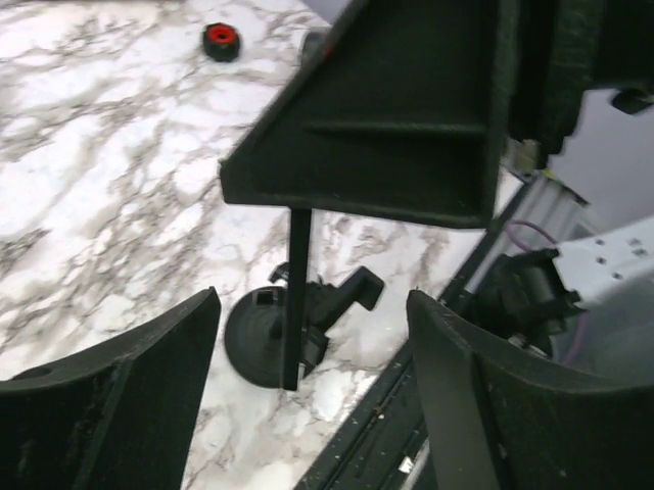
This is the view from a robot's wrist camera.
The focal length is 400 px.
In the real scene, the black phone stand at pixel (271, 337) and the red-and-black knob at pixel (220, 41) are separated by 0.43 metres, point to point.
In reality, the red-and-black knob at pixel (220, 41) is 0.05 metres wide.
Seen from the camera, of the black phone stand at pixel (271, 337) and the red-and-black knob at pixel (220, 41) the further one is the red-and-black knob.
